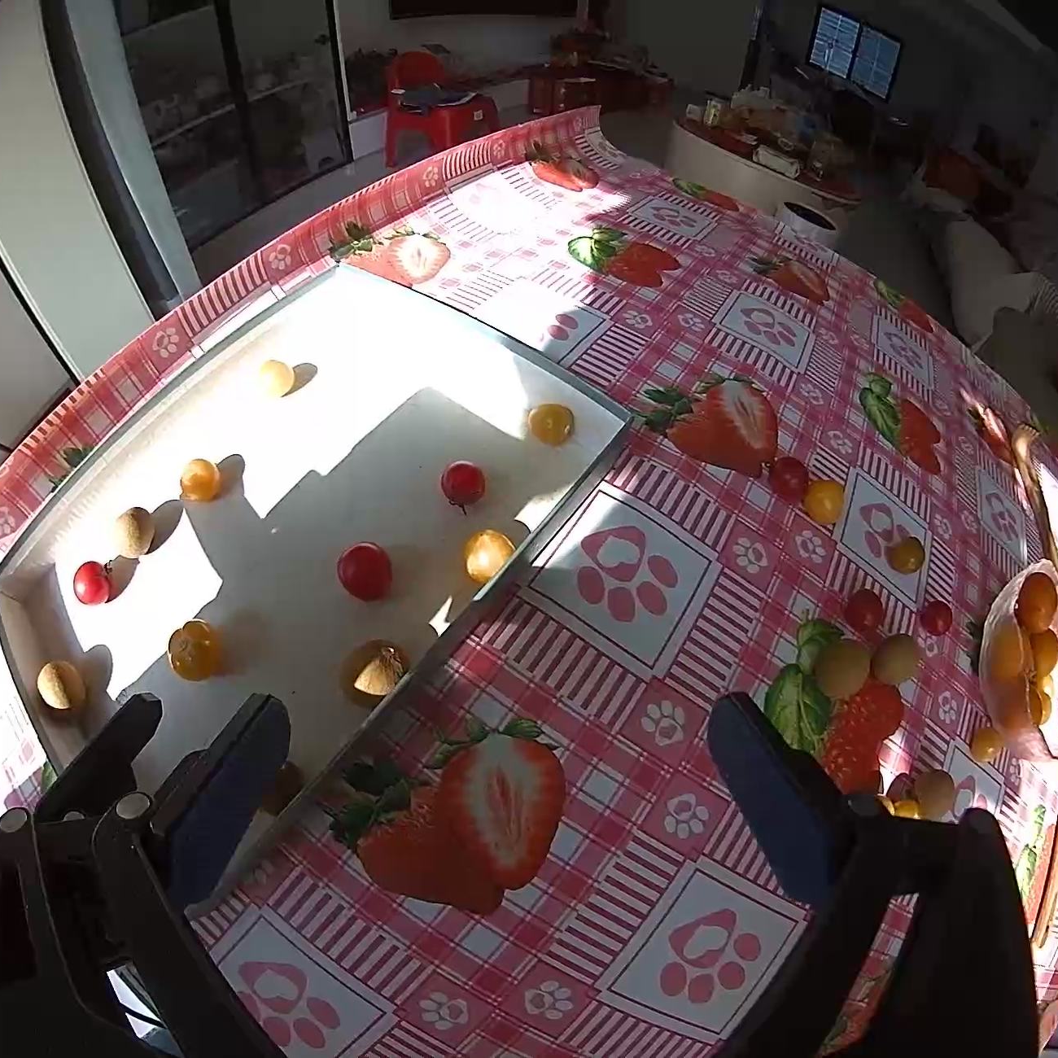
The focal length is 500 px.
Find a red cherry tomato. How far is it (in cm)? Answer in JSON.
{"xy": [362, 567], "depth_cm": 19.2}
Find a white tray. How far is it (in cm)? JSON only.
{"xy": [417, 387], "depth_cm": 25.6}
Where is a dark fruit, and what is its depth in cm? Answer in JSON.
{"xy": [91, 582], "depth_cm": 18.3}
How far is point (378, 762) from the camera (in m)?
0.178
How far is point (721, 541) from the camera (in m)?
0.224
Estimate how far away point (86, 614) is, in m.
0.193
